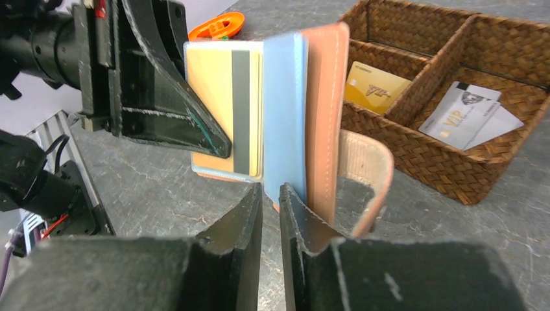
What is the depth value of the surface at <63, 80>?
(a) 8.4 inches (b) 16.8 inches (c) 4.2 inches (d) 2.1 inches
(a) 8.4 inches

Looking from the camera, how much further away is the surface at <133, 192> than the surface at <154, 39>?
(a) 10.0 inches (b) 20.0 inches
(a) 10.0 inches

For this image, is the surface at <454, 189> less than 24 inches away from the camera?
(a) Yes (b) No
(a) Yes

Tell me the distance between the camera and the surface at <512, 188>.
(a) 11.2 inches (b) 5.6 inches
(a) 11.2 inches

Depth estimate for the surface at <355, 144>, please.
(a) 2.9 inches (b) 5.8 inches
(b) 5.8 inches

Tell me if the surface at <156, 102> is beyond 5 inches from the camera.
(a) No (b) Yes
(b) Yes

